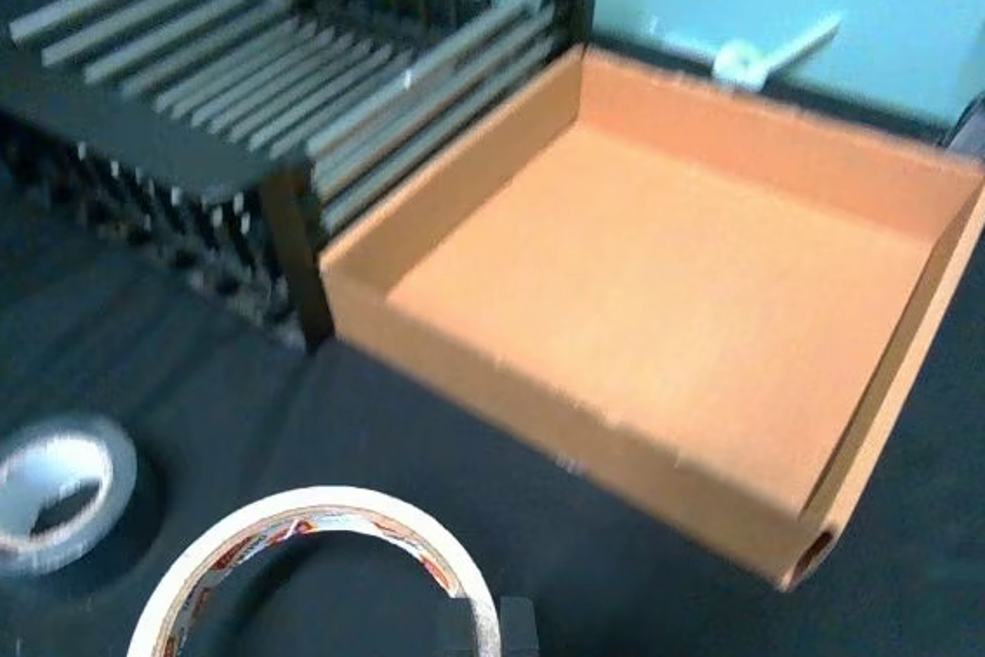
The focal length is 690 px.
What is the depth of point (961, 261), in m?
0.245
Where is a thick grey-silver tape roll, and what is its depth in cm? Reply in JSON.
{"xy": [80, 459], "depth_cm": 24.2}
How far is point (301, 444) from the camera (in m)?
0.260
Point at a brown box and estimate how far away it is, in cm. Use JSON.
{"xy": [687, 284], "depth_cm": 29.9}
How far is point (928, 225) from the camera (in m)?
0.302
